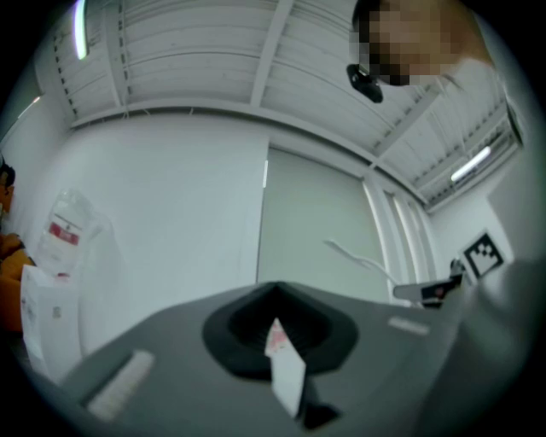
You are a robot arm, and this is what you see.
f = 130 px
How far off is the point at column 202, row 263 from whoever took this picture, in m? Answer: 0.56
How far off is the point at column 347, row 134 from whoever took this picture, in m? Answer: 1.42
How far off is the point at column 298, row 227 from whoever took this picture, in m? Answer: 0.99
